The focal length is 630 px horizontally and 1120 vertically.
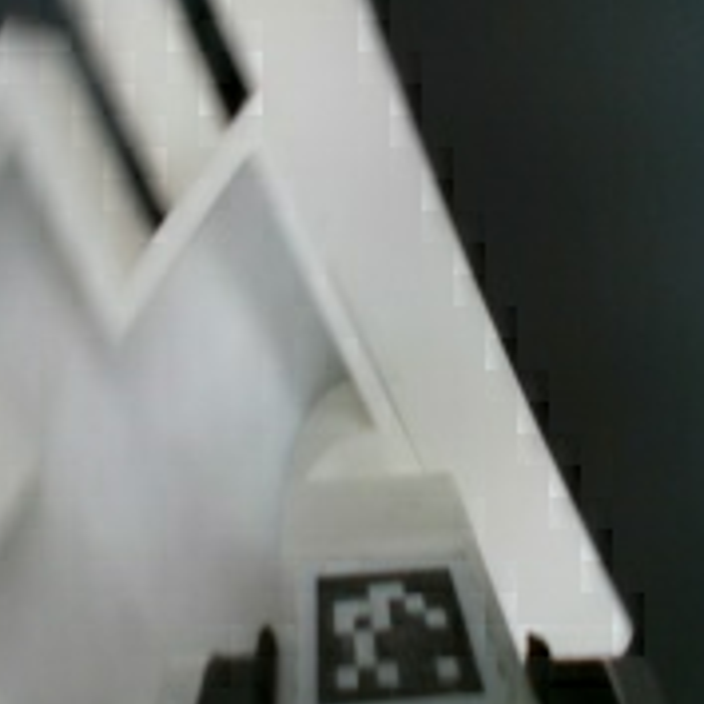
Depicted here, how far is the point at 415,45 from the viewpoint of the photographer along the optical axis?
14.3 cm

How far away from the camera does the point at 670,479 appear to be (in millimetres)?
162

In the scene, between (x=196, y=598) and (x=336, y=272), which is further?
(x=196, y=598)

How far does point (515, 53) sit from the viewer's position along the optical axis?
0.477 feet

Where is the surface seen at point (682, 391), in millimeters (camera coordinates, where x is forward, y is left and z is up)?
(159, -84, -6)

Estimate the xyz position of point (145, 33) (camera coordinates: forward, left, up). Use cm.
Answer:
(12.3, 4.0, 3.5)

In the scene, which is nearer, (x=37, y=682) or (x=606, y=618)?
(x=606, y=618)

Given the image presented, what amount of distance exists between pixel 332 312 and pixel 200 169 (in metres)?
0.031

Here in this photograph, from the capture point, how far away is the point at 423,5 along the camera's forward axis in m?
0.143

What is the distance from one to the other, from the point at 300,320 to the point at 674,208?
3.64 inches

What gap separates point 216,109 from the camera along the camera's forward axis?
5.18 inches

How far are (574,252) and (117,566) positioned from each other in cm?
11.9

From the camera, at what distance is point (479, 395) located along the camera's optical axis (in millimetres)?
125

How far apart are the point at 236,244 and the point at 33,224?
44mm

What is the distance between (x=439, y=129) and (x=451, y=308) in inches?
1.34

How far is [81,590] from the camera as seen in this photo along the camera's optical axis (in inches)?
5.99

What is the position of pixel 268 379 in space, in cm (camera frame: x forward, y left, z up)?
(14.9, 2.0, -0.4)

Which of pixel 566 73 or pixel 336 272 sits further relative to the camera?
pixel 566 73

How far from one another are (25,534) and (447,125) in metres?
0.113

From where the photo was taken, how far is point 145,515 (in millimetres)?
151

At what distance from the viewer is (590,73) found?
0.147 m
